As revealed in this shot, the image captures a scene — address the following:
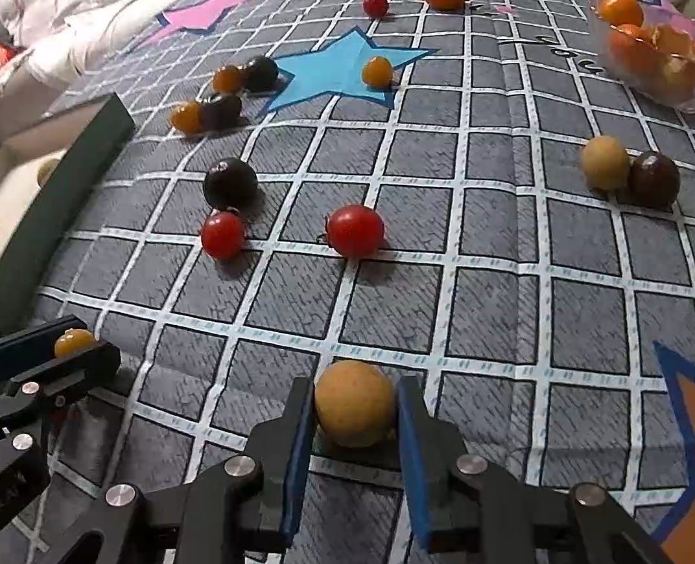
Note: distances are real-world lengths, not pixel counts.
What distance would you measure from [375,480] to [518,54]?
27.7 centimetres

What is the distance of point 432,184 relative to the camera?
176 mm

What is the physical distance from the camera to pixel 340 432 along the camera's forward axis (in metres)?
0.106

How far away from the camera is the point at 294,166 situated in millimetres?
200

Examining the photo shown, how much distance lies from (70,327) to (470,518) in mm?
175

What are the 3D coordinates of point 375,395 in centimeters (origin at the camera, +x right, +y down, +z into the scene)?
(0.8, 3.1, 10.7)

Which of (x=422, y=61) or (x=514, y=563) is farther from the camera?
(x=422, y=61)

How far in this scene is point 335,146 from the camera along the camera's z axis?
202 mm

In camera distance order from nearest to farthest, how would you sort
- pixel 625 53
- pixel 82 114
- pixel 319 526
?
1. pixel 319 526
2. pixel 625 53
3. pixel 82 114

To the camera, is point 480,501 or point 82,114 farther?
point 82,114

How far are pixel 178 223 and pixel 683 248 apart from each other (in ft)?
0.824

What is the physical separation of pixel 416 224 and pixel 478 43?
18.2 cm

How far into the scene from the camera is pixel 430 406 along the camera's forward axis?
0.412 feet

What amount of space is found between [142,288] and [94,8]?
205.3 cm

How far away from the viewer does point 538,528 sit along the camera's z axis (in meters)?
0.059

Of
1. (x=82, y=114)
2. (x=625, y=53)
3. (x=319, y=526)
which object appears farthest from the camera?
(x=82, y=114)

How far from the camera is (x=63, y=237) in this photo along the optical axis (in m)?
0.214

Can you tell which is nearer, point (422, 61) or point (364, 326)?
point (364, 326)

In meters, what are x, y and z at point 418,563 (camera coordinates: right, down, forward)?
(0.022, 0.086, 0.099)

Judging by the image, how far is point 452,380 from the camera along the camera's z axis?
0.129m

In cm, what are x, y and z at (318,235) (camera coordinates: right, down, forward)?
(-1.3, -2.0, 17.2)

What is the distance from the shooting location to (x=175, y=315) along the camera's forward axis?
163 millimetres

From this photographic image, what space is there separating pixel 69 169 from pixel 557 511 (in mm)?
301
